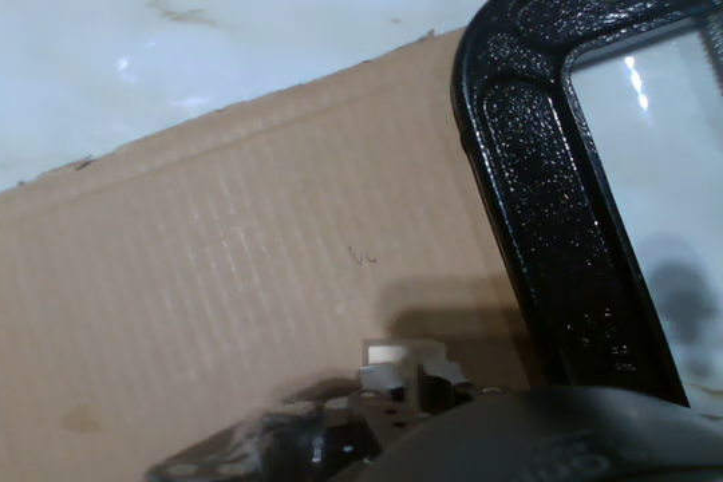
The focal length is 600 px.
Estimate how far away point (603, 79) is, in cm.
27.1
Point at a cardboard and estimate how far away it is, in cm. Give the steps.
Position in the image: (123, 301)
Edges: (135, 143), (206, 435)
Span in the image = √((206 - 135)² + (435 - 143)²) = 301 px
Actual span ≈ 13.1 cm
Depth = focal length × actual span / span in the image = 600 × 13.1 / 301 = 26.1 cm
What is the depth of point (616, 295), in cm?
25.2
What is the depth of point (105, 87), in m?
0.27
